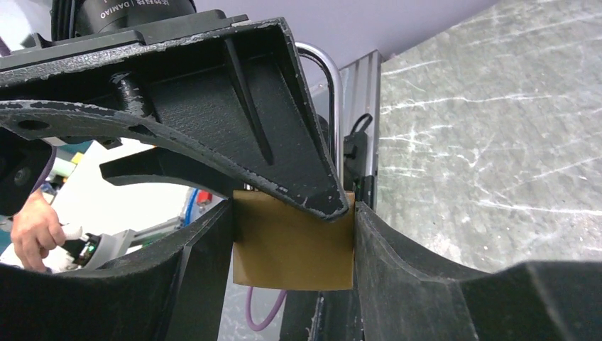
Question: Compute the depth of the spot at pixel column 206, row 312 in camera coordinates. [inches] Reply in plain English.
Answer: 3.9 inches, roughly.

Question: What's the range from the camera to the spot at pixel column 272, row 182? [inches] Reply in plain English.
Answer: It's roughly 4.6 inches from the lens.

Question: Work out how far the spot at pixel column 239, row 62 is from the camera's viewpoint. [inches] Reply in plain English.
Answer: The camera is 4.6 inches from the spot at pixel column 239, row 62.

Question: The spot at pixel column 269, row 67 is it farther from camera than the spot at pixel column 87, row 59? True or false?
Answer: True.

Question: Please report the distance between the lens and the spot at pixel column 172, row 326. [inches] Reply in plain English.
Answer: Roughly 2.9 inches from the viewpoint.

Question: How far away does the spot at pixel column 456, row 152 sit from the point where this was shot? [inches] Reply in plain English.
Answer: Approximately 14.0 inches.

